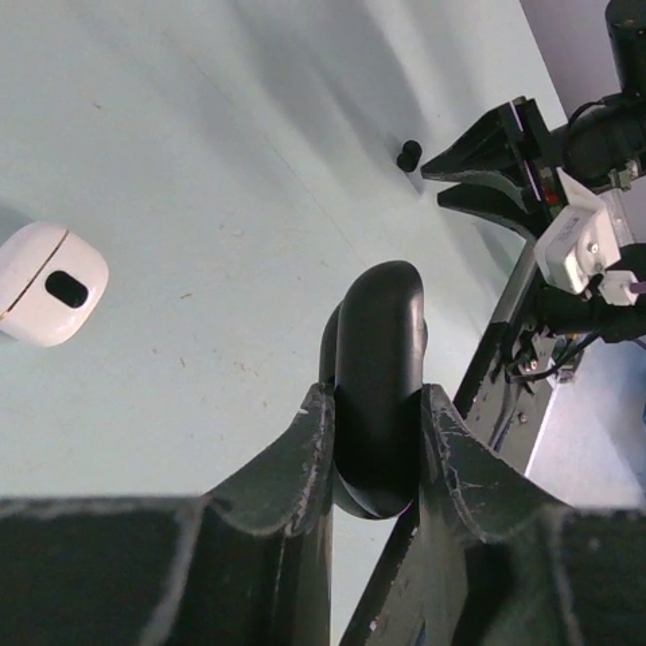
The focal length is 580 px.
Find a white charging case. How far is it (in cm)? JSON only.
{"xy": [41, 285], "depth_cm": 25.3}
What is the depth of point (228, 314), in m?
0.350
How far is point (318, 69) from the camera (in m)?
0.419
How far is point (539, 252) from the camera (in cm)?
36.6
